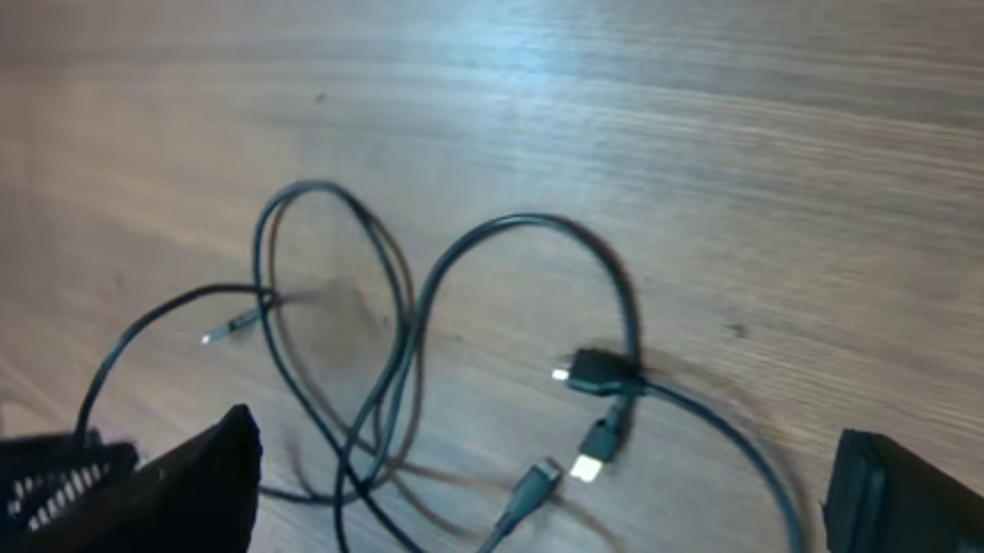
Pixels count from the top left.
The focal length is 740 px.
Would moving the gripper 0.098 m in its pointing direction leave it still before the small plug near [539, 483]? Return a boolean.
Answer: True
